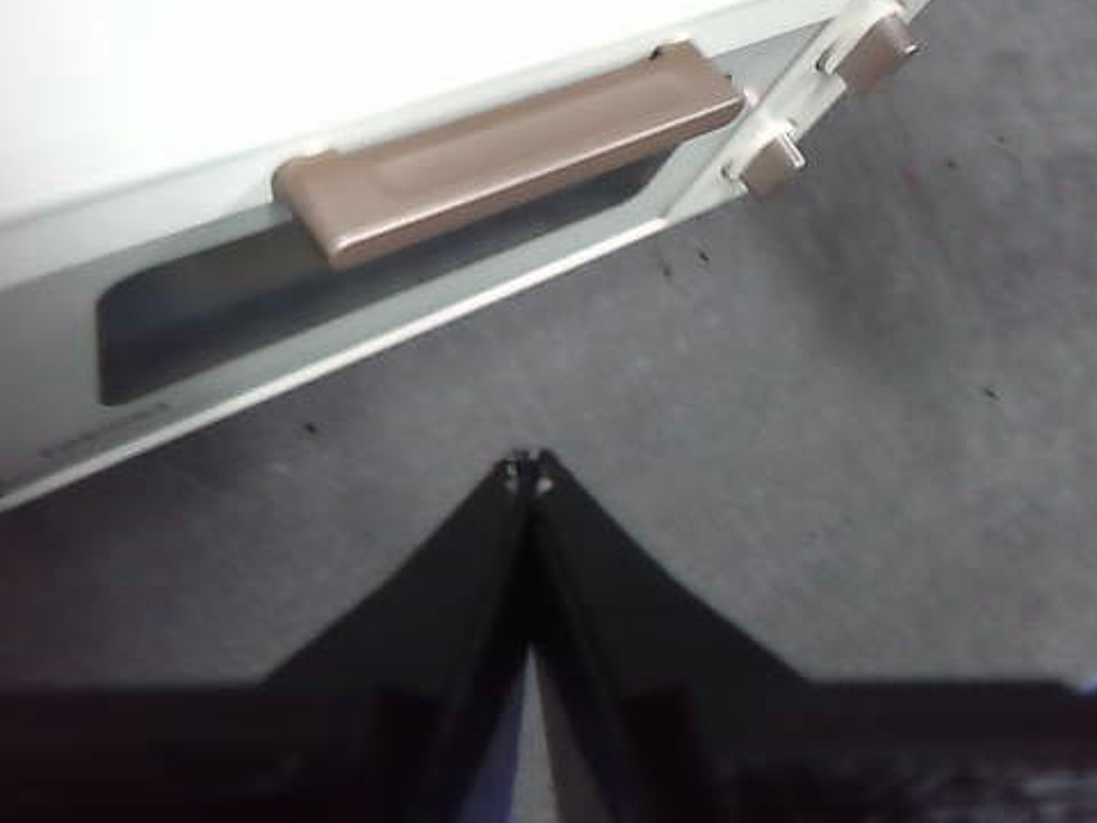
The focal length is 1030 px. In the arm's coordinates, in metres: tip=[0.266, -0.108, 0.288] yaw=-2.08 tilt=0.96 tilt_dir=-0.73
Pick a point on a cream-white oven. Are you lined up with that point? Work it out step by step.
Cream-white oven: pixel (224, 58)
Going straight down, the gripper lands at: (290, 799)
Error right in the image ≈ -0.051 m
Error up in the image ≈ 0.127 m
Image right, in the arm's axes = (cos(yaw), sin(yaw)) = (cos(-2.08), sin(-2.08)) = (-0.487, -0.873)
Image up, in the arm's axes = (-sin(yaw), cos(yaw)) = (0.873, -0.487)
Move = error right * image right + error up * image up = -0.051 * (-0.487, -0.873) + 0.127 * (0.873, -0.487) = (0.136, -0.017) m
New position = tip + move = (0.266, -0.108) + (0.136, -0.017) = (0.402, -0.125) m
Distance to move = sqrt(0.136^2 + (-0.017)^2) = 0.137 m
Lined up (within 0.02 m)? 0.137 >= 0.02, so no
